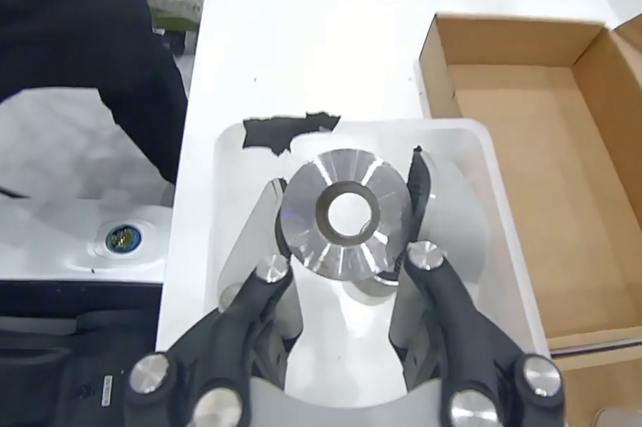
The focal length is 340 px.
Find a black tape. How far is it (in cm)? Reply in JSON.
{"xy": [287, 131], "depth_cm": 24.3}
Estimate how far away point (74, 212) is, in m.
0.517
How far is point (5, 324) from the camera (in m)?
0.549
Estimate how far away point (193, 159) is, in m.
0.326
